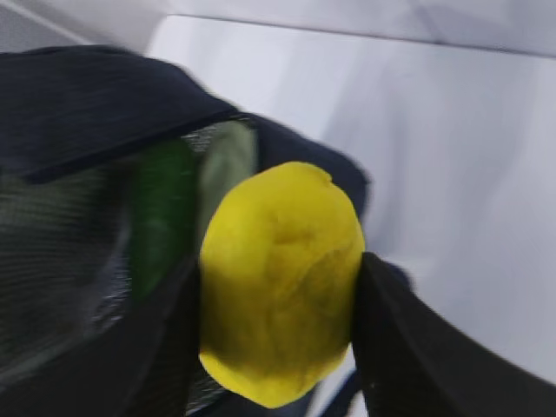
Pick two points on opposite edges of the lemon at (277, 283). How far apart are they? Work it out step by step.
Actual size: about 4.1 cm
Edges: (200, 271), (353, 295)
Size in pixels = sqrt((353 - 200)^2 + (295 - 271)^2) = 155 px
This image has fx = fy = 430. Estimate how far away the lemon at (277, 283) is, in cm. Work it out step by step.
Depth = focal length * actual size / size in pixels = 430 * 4.1 / 155 = 11.4 cm
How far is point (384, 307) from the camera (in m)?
0.09
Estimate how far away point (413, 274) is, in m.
0.33
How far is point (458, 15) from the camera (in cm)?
30.6
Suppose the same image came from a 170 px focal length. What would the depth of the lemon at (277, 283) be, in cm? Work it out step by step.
Depth = focal length * actual size / size in pixels = 170 * 4.1 / 155 = 4.5 cm
